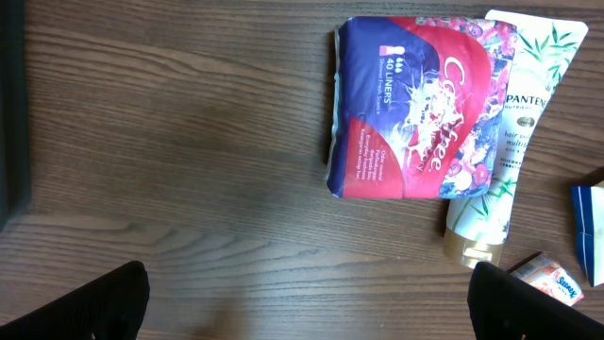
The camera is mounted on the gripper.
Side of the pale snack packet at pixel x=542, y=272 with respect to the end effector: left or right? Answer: right
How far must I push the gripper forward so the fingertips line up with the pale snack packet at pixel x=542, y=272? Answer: 6.2 in
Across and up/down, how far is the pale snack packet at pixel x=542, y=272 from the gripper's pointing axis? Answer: right 9.4 in, down 6.0 in
